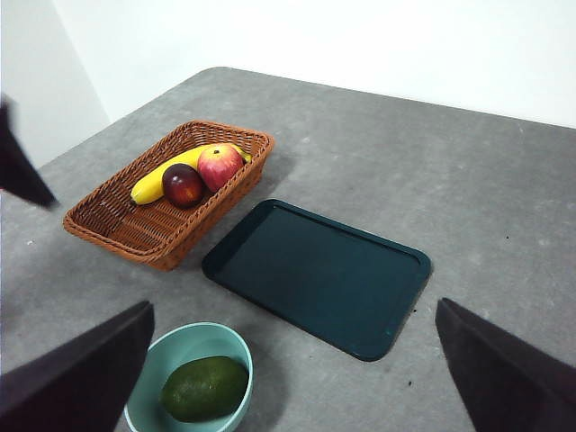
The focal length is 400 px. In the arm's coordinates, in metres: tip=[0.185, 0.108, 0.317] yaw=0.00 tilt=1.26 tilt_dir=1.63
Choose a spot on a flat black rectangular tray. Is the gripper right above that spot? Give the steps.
Flat black rectangular tray: at (316, 274)
Where the gripper would land: below the image
Error right in the image ≈ -0.020 m
Error up in the image ≈ 0.269 m
Image right, in the arm's axes = (cos(yaw), sin(yaw)) = (cos(0.00), sin(0.00)) = (1.000, 0.000)
Image up, in the arm's axes = (-sin(yaw), cos(yaw)) = (0.000, 1.000)
Move = error right × image right + error up × image up = -0.020 × (1.000, 0.000) + 0.269 × (0.000, 1.000) = (-0.020, 0.269) m
New position = tip + move = (0.185, 0.108) + (-0.020, 0.269) = (0.165, 0.377) m
Length of the move = √((-0.020)² + 0.269²) = 0.270 m
Lined up (within 0.02 m)? 0.270 ≥ 0.02, so no
